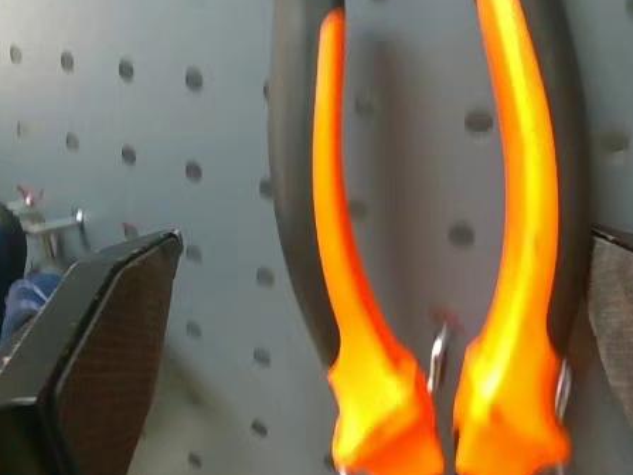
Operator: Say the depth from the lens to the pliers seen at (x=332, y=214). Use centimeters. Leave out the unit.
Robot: 9.7
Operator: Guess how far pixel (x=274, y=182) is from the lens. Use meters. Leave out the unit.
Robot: 0.101
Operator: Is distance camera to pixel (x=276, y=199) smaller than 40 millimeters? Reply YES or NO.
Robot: NO.
